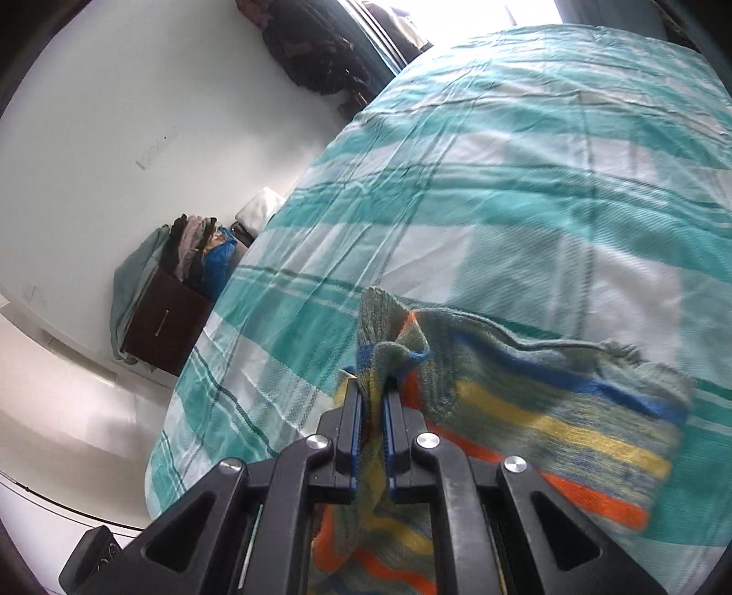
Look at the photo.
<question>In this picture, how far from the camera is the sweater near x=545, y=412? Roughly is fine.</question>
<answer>123 mm</answer>
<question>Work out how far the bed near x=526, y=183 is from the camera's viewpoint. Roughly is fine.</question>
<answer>205 mm</answer>
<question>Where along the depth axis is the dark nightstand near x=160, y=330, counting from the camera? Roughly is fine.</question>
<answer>997 mm</answer>
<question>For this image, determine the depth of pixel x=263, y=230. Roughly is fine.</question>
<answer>478 mm</answer>
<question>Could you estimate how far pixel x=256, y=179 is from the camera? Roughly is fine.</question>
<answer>1574 mm</answer>
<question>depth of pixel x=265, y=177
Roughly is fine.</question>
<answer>1615 mm</answer>
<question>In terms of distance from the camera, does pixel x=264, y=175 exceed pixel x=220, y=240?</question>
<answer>yes</answer>
